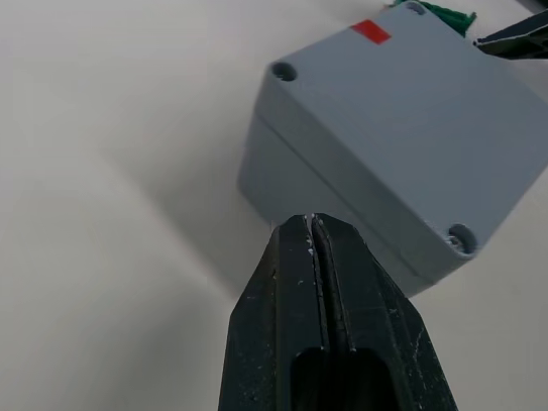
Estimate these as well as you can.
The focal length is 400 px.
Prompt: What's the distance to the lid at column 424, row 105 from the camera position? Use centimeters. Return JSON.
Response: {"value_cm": 11.5}

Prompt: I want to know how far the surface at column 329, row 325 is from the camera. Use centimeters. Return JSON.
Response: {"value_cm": 6.2}

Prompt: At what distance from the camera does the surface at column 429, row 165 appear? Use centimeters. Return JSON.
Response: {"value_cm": 10.5}

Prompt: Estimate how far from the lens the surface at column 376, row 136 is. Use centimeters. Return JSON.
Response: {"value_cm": 10.5}

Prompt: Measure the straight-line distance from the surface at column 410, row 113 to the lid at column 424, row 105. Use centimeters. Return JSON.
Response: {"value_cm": 0.7}

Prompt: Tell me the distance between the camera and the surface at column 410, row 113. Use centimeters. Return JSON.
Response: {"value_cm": 11.2}

